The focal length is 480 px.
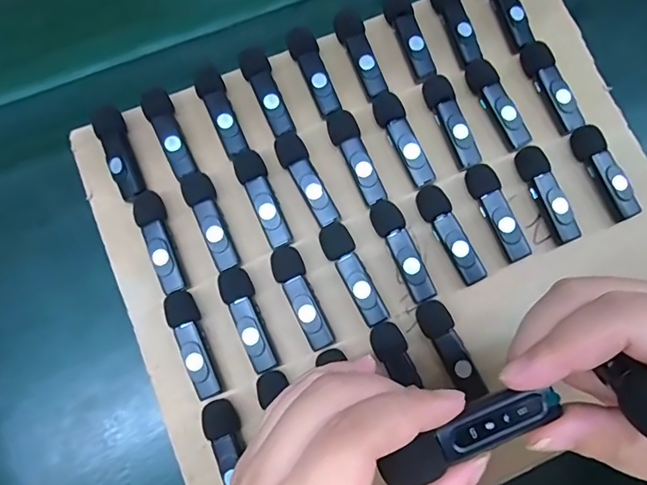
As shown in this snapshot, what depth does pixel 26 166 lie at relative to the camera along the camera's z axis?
0.346m

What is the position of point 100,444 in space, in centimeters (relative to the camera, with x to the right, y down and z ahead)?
(-14.1, 12.8, 31.1)

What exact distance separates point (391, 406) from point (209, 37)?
13.46 inches

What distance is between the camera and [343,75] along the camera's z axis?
328 millimetres

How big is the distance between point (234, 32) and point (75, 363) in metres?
0.274

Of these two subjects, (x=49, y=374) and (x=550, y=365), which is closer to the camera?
(x=550, y=365)

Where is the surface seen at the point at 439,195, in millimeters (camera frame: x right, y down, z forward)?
(73, -29, 299)

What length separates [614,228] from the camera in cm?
30.1

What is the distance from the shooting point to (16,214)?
34.0 centimetres

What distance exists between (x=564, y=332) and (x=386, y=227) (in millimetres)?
150

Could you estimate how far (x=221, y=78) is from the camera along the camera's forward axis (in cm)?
32.5

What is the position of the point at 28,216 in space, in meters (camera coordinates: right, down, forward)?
(-0.202, -0.018, 0.340)

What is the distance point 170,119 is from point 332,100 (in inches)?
4.17

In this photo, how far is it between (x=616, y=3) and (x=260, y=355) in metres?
0.381

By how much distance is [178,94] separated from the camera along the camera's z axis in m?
0.321

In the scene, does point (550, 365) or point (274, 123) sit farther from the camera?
point (274, 123)

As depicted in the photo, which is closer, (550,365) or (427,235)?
(550,365)

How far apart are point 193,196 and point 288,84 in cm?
9.8

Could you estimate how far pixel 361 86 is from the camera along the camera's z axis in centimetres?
32.0

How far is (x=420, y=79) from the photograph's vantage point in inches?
12.56

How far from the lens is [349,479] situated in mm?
139
